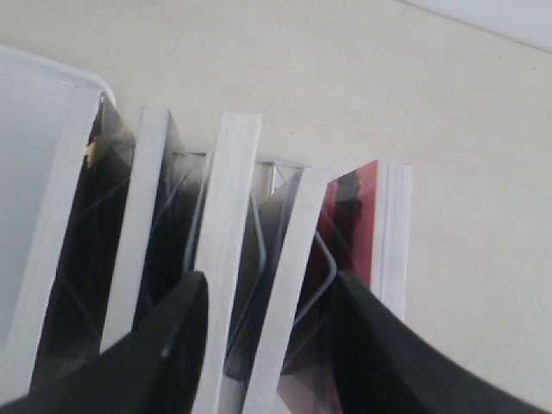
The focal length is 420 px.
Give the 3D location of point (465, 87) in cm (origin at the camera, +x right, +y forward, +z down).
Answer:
(20.3, 45.6, -10.9)

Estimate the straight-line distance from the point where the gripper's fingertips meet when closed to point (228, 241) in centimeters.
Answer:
6.2

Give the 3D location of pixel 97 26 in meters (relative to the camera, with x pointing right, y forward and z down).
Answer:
(-0.163, 0.394, -0.150)

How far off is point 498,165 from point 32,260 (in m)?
0.440

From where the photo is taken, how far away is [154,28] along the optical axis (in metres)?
0.403

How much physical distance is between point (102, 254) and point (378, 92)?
320 mm

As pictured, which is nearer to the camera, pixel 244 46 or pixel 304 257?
pixel 304 257

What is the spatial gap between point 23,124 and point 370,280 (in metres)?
0.328

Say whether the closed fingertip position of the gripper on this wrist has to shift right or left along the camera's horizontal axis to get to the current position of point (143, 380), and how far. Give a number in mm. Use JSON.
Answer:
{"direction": "left", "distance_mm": 20}

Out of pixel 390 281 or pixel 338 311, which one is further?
pixel 390 281

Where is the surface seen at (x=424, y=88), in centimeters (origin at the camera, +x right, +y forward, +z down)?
(15.7, 44.7, -10.6)

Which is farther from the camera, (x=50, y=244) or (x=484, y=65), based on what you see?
(x=484, y=65)

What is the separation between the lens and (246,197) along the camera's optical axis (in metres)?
0.183

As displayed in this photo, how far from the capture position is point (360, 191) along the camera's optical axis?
0.212 m

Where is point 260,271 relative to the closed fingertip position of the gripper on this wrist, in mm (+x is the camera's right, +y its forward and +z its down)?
(-7, 91, 9)

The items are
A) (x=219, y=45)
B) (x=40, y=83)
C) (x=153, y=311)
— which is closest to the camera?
(x=153, y=311)

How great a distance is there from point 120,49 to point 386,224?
12.37 inches

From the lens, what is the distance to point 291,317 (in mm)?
178

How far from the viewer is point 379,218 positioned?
194 millimetres

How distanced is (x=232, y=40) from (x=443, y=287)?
1.045ft

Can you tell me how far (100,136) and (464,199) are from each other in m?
0.370

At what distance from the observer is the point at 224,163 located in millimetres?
183

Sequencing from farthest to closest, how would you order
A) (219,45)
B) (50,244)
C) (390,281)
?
1. (219,45)
2. (390,281)
3. (50,244)

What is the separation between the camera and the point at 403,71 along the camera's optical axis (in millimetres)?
445

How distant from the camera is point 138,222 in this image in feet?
0.566

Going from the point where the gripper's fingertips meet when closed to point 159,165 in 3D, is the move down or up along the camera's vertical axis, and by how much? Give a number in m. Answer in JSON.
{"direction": "up", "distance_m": 0.042}

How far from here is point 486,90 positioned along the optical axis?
460mm
